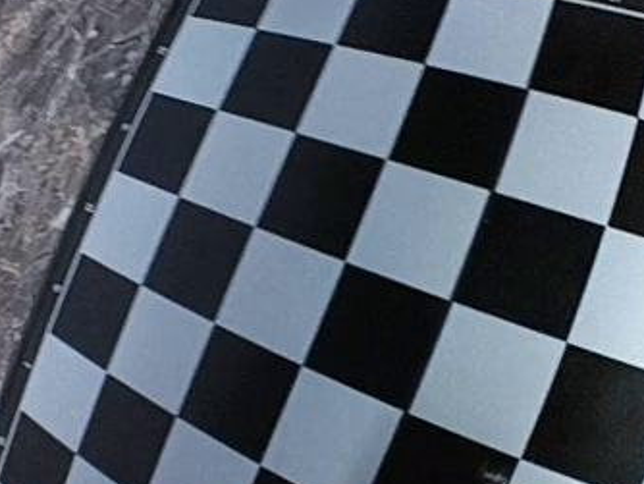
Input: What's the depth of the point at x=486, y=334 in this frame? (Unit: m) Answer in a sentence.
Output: Along the camera's viewing axis, the point at x=486, y=334 is 0.167 m out.
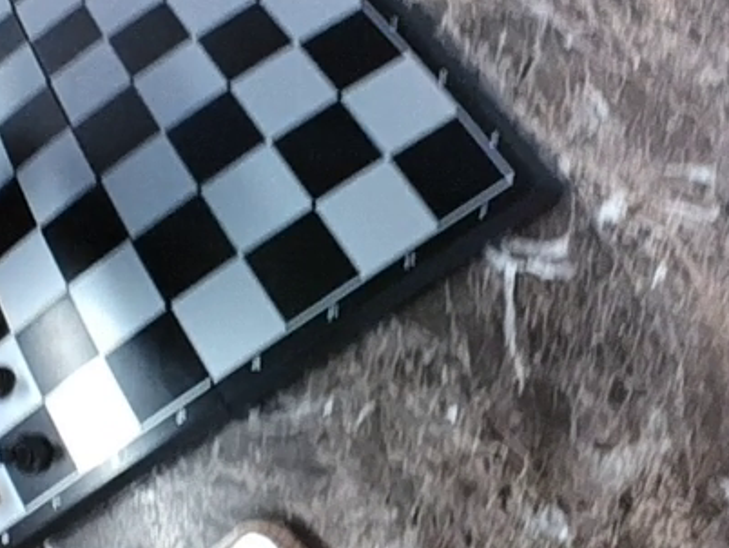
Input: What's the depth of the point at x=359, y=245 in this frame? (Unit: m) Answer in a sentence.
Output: Along the camera's viewing axis, the point at x=359, y=245 is 0.216 m out.
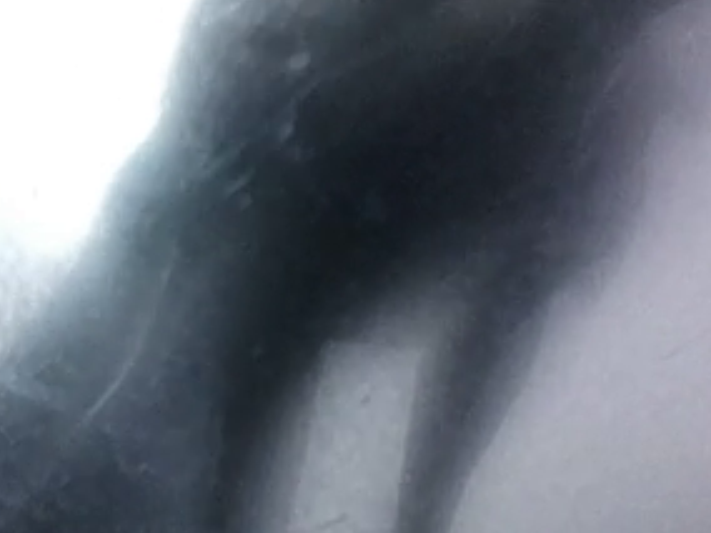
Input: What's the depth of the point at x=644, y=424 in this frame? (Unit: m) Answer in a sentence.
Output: Along the camera's viewing axis, the point at x=644, y=424 is 0.077 m out.
